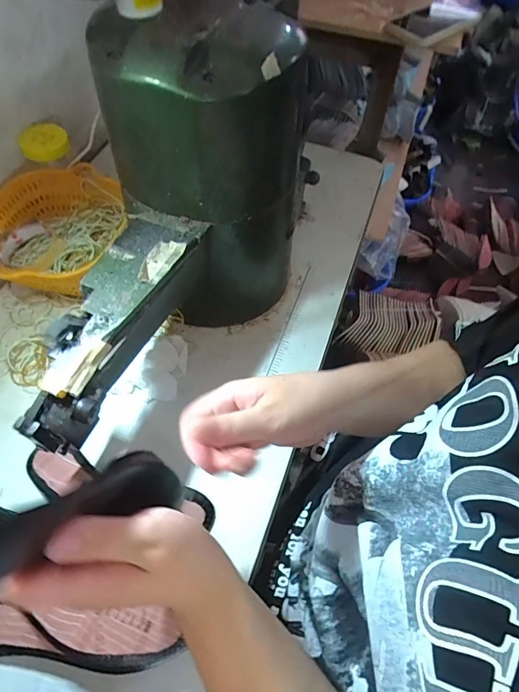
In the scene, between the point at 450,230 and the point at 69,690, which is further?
the point at 450,230

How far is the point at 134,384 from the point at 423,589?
0.39 metres

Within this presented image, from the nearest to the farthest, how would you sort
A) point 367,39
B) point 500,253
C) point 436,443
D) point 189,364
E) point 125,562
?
point 125,562
point 436,443
point 189,364
point 367,39
point 500,253

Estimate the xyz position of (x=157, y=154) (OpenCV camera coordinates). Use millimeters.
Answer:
(-94, -177, 374)

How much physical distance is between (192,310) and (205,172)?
21.7 centimetres

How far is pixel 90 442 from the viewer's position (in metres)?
0.49

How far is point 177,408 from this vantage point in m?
0.51

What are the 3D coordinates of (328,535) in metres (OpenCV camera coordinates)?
(0.057, 0.157, 0.336)

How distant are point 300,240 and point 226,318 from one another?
8.45 inches

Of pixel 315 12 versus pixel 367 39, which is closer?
pixel 367 39

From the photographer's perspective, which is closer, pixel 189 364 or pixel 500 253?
pixel 189 364

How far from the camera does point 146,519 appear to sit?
0.24 m

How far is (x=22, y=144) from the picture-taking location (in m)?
0.59

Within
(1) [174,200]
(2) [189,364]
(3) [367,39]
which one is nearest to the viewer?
(1) [174,200]

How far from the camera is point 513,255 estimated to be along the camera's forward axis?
1474 millimetres

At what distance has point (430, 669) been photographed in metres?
0.20

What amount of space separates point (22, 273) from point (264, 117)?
0.35 metres

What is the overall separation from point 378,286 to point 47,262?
1.09 metres

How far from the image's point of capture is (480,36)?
1.48 meters

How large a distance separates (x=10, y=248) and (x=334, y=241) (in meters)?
0.51

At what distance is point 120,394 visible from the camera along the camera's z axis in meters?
0.52

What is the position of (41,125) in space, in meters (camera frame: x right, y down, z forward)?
(-0.327, -0.331, 0.606)

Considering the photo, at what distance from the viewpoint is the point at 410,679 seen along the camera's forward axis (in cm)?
21.4
